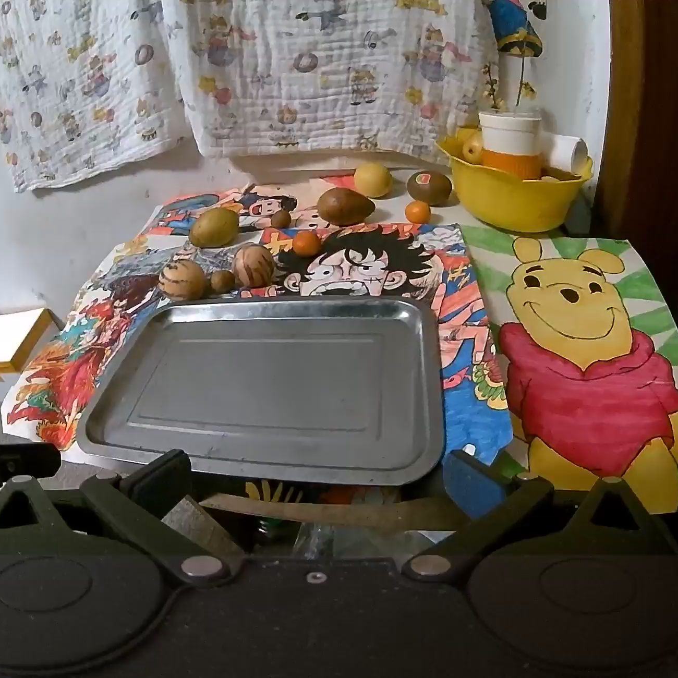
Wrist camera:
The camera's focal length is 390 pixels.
In a largest-first ranking, would it be wrong to place the brown pointed fruit seen at [345, 206] ahead of the metal tray seen at [261, 397]?
Answer: Yes.
A curtain drawn across the picture starting from the left side would cover which first, the small brown fruit seen at [222, 280] or the orange-and-white cup?
Answer: The small brown fruit.
Suppose a bug flipped the camera feed horizontally. Would the orange-and-white cup then show up to the right or left of the small brown fruit seen at [222, 280]?
Answer: Left.
Which would need a smaller patch of clear table to be put down, the metal tray seen at [261, 397] or the green-brown oval fruit seen at [214, 227]?
Answer: The green-brown oval fruit.
Which half of the photo would you search to find the part of the yellow bowl seen at [511, 198], right or left?
Answer: Right.
